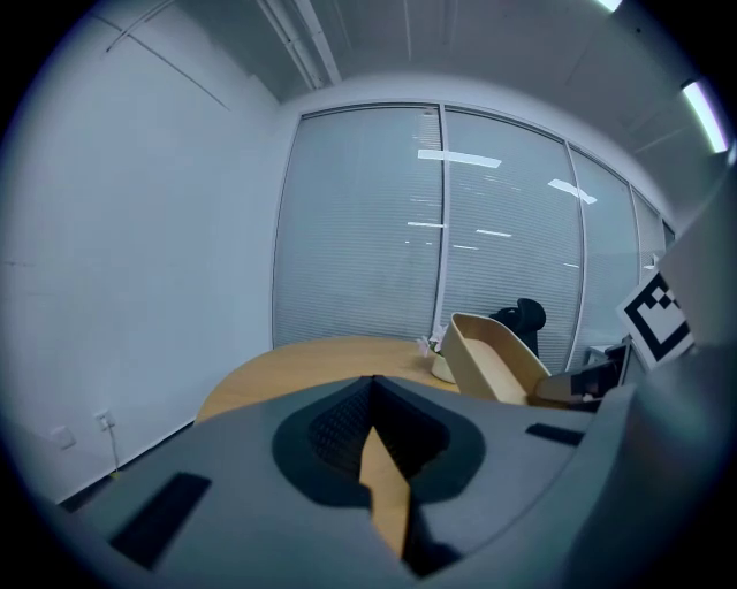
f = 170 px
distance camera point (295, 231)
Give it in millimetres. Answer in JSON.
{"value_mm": 1002}
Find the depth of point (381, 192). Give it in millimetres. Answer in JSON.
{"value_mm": 910}
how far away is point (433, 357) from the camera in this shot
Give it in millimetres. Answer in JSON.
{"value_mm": 709}
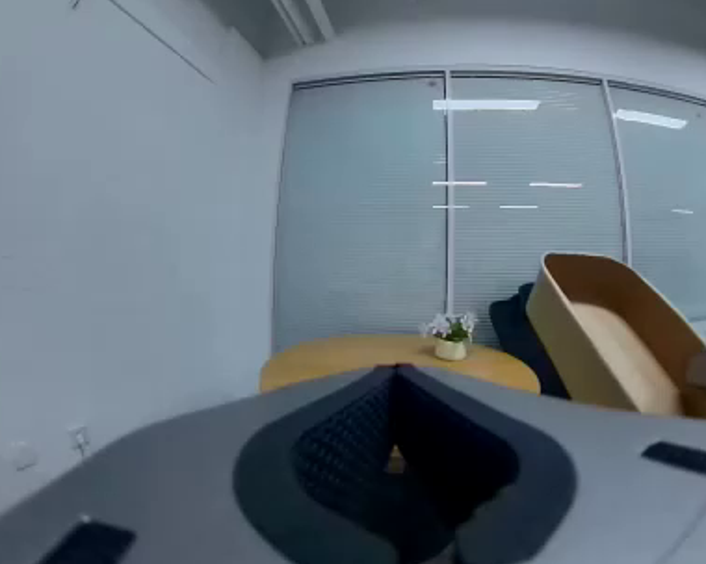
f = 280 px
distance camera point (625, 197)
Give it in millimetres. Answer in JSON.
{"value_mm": 1135}
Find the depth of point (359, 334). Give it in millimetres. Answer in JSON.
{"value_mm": 1607}
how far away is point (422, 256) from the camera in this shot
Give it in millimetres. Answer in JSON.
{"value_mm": 1490}
